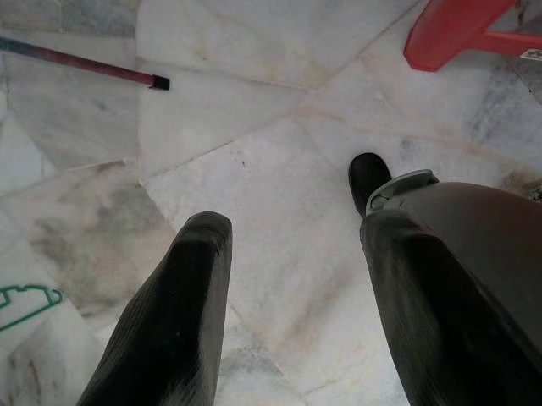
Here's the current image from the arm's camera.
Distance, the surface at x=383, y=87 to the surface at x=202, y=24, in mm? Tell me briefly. Somewhere around 341 millimeters.
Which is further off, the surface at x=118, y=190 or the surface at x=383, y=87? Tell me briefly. The surface at x=118, y=190, by depth.
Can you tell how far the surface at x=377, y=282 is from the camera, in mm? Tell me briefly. About 89 millimeters.
